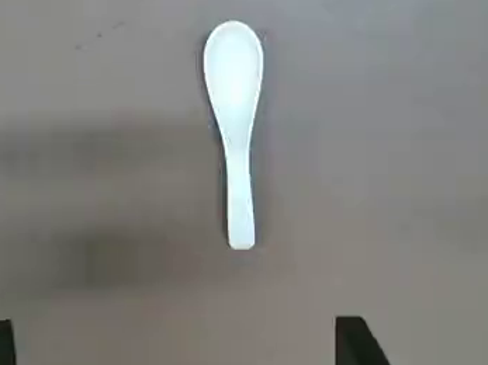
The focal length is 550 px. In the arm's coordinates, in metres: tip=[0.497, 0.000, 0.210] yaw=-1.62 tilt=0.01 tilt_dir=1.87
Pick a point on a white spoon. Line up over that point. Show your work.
White spoon: at (234, 58)
Where the gripper would land: (201, 177)
Error right in the image ~ 0.021 m
Error up in the image ~ 0.077 m
Image right, in the arm's axes = (cos(yaw), sin(yaw)) = (cos(-1.62), sin(-1.62)) = (-0.049, -0.999)
Image up, in the arm's axes = (-sin(yaw), cos(yaw)) = (0.999, -0.049)
Move = error right * image right + error up * image up = 0.021 * (-0.049, -0.999) + 0.077 * (0.999, -0.049) = (0.076, -0.025) m
Target = tip + move = (0.497, 0.000) + (0.076, -0.025) = (0.573, -0.025) m
Length of the move = sqrt(0.076**2 + (-0.025)**2) = 0.080 m
Lined up to begin with (within 0.02 m)? 0.080 >= 0.02, so no
